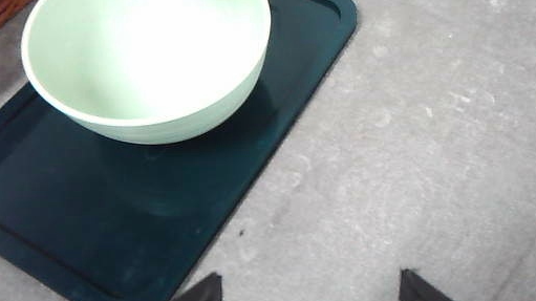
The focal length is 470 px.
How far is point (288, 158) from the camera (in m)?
0.295
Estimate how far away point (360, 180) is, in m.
0.288
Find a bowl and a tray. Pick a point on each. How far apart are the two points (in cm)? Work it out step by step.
Bowl: at (145, 43), depth ~ 31.5 cm
Tray: at (109, 220), depth ~ 26.9 cm
Gap in the image plane ~ 11.3 cm
Depth gap = 31.5 - 26.9 = 4.6 cm
Distance = sqrt(gap in the image plane**2 + depth gap**2) = sqrt(11.3**2 + 4.6**2) = 12.2 cm
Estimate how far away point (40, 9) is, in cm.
26.7
